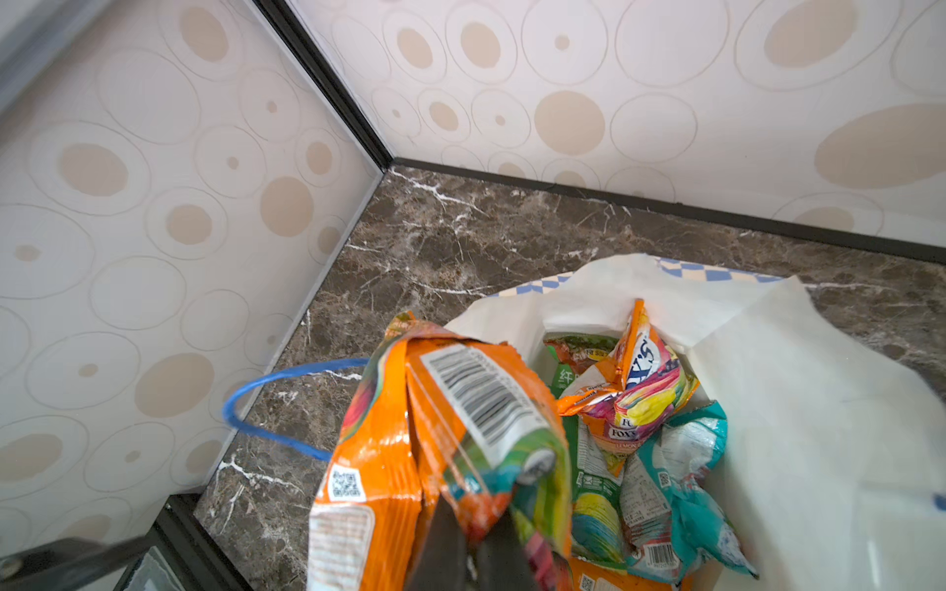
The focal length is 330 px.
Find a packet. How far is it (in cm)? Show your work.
Position in the image: (451, 425)
Edges: (334, 451), (566, 451)
Size in the image = 566 - 334 = 232 px
Actual size ≈ 5.9 cm
Depth = focal length × actual size / size in the image = 330 × 5.9 / 232 = 8.4 cm
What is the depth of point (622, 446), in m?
0.341
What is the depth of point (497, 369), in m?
0.093
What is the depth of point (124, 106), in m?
0.412
